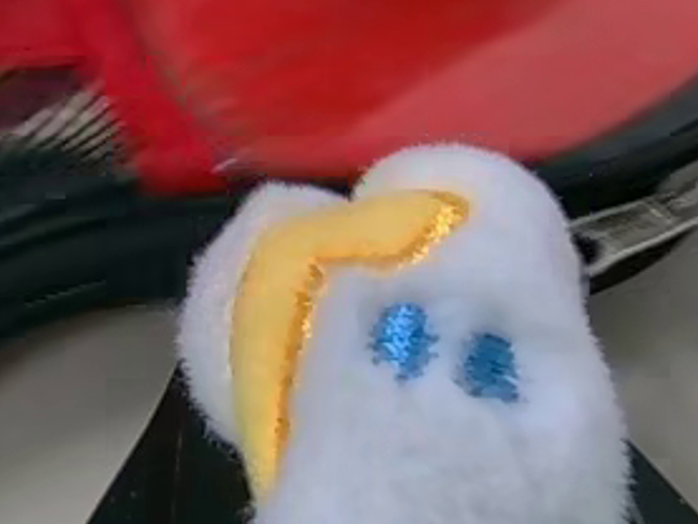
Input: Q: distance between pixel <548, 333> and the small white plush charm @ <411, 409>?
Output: About 11 mm apart.
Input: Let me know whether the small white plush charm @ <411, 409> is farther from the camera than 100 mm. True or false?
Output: False.
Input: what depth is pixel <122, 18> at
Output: About 149 mm.
